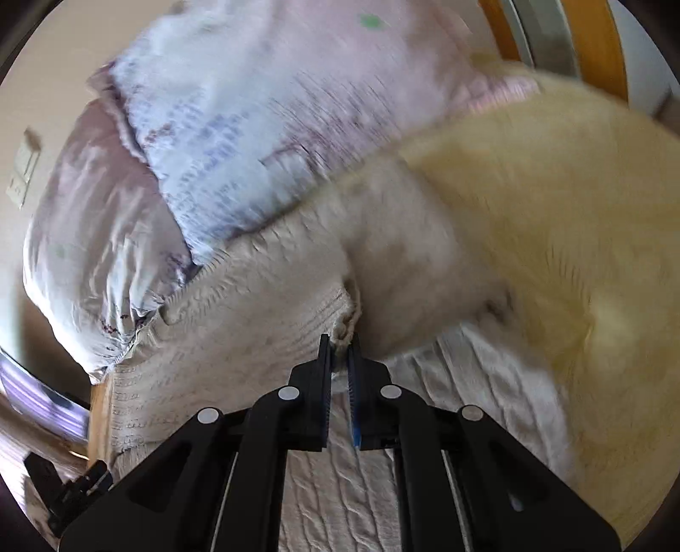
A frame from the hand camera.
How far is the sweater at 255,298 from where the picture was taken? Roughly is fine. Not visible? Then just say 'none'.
8 inches

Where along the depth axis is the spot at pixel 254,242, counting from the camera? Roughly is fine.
10 inches

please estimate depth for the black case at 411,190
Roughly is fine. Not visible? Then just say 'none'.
none

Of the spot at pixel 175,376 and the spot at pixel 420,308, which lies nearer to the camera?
The spot at pixel 420,308

